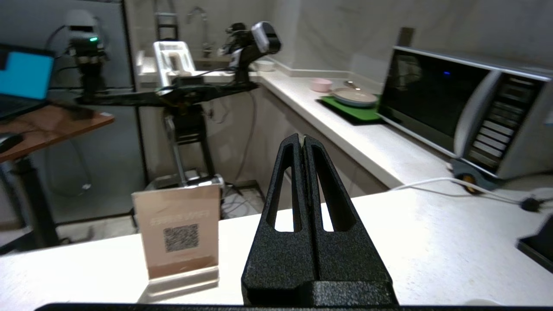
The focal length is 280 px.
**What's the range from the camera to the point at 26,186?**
1.08 metres

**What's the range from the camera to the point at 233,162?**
1.93 metres

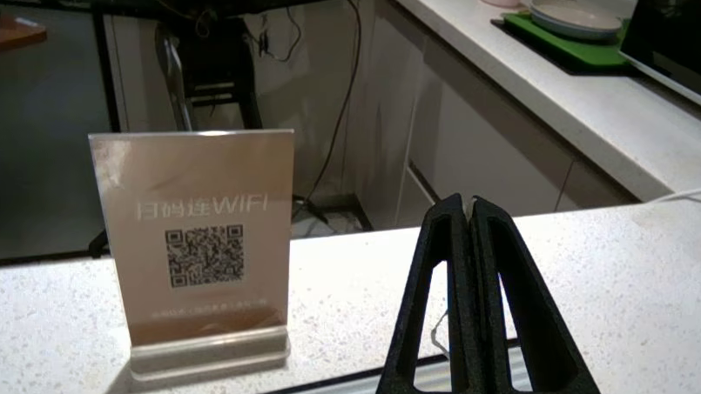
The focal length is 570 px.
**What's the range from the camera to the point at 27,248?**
1.83 metres

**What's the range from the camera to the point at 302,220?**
1.56 metres

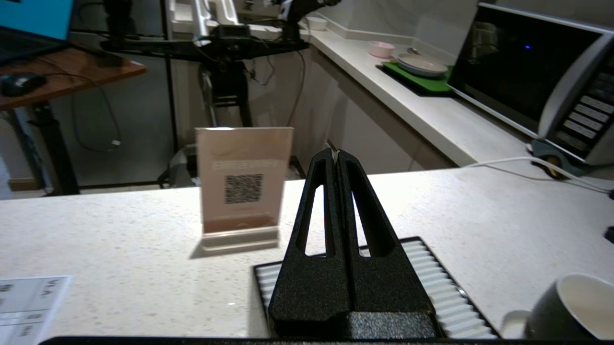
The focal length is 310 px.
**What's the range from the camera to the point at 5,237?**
0.35 metres

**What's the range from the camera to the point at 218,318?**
0.32 metres

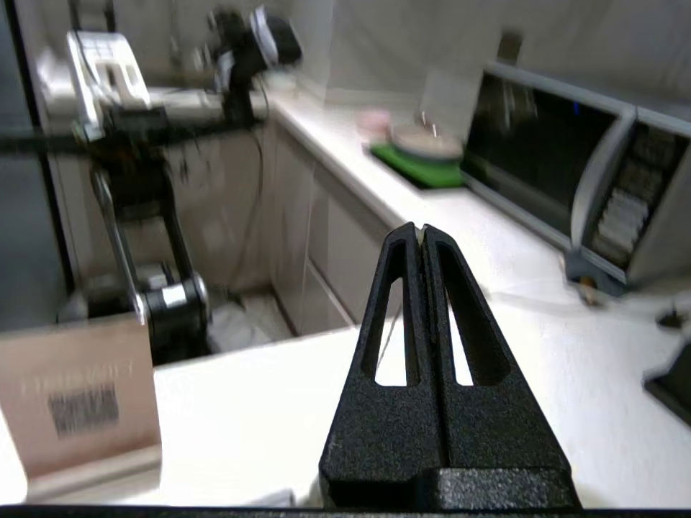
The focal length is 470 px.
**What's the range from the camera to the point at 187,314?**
1.25 metres

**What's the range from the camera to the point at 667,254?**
0.75 metres

